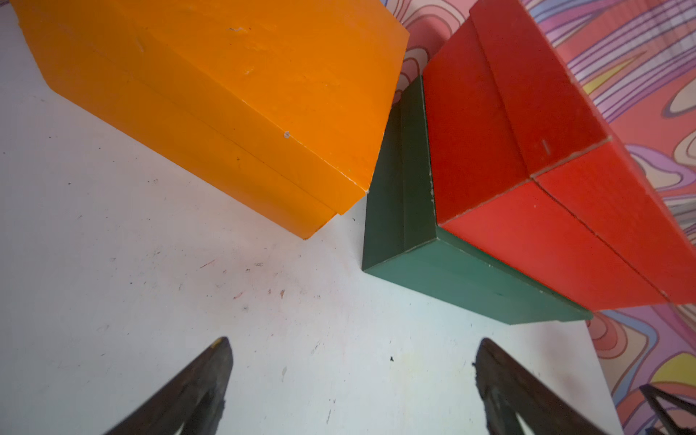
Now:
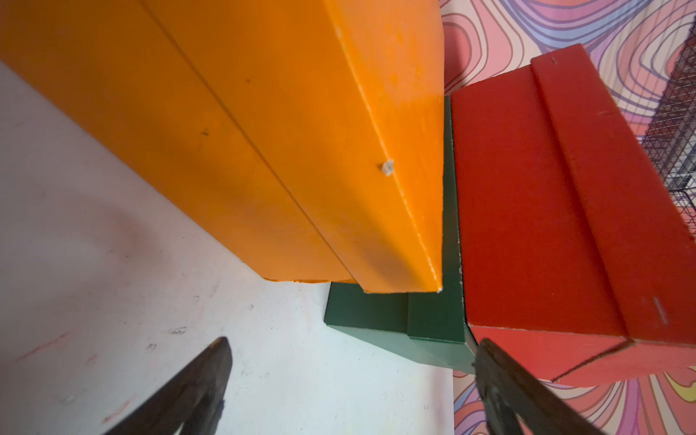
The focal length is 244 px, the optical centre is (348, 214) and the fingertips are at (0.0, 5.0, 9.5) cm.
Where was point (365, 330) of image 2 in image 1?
[384, 263]
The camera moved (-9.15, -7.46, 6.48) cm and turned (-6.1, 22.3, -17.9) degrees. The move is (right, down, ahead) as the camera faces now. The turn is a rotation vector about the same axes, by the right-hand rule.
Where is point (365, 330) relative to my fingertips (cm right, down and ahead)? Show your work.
Match in image 1: (384, 263)
Lens distortion: small
Corrected for the turn = (384, 263) rotated by (6.1, -22.3, 17.9) degrees = (276, 231)
Shift in y = 231 − 330 = -99 px
Pixels from centre = 231 − 214 = 17 px
Depth = (focal length × move down − pixels from centre × move ahead) ÷ shift = (244 × (-7.46) − 17 × 6.48) ÷ (-99) = (-1820.24 − 110.16) ÷ (-99) = -1930.4 ÷ (-99) = 19.5 cm
Right of the camera ≈ 1.4 cm
Down from the camera ≈ 8.7 cm
From the fingertips = (right, down, depth) − fingertips = (1.4, 8.7, 19.5) − (0.0, 5.0, 9.5) = (1.4, 3.7, 10.0) cm
Between the fingers? no
